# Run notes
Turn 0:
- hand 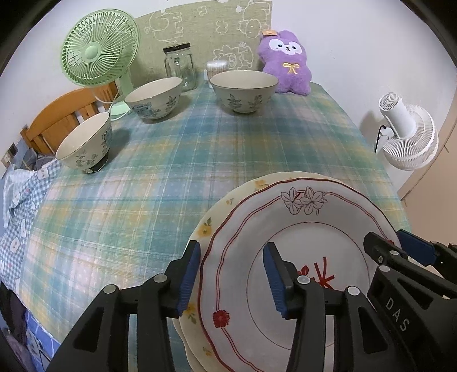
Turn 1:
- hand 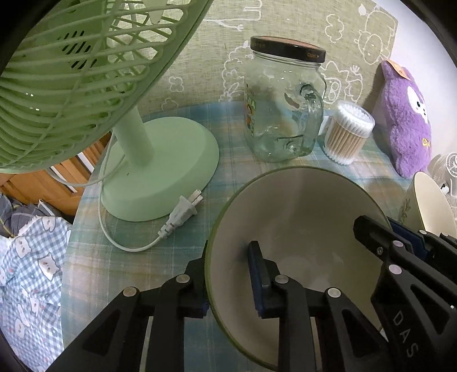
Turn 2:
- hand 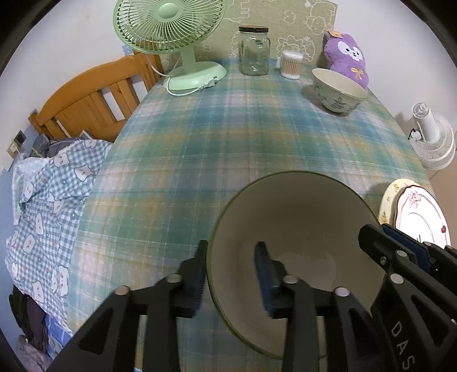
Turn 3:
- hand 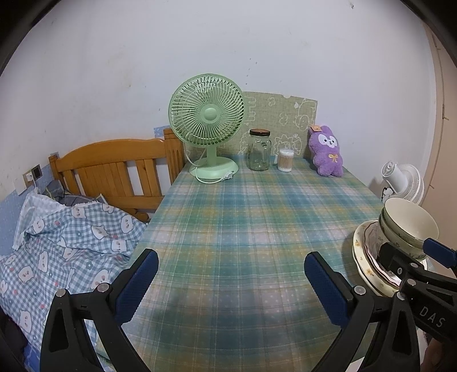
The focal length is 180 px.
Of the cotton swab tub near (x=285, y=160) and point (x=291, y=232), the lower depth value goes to point (x=291, y=232).
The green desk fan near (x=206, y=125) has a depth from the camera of 43.0 centimetres.
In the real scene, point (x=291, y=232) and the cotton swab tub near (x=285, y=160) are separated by 32.7 centimetres, point to point.
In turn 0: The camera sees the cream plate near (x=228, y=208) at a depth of 14.3 centimetres.
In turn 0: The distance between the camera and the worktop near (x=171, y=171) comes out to 23.1 centimetres.
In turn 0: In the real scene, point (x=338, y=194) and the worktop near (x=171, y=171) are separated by 20.5 centimetres, point to point.
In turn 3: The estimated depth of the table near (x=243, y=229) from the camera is 35.6 centimetres.
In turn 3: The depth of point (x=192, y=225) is 36.3 centimetres.
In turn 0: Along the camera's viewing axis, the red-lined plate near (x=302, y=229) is 14.3 centimetres out.
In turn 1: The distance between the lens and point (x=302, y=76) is 11.1 centimetres.
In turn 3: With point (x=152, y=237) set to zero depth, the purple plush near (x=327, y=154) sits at 24.4 centimetres.
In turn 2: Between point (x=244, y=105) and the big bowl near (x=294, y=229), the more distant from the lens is point (x=244, y=105).
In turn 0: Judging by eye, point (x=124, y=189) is 21.9 centimetres from the camera.
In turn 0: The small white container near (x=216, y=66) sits 34.2 centimetres from the camera.
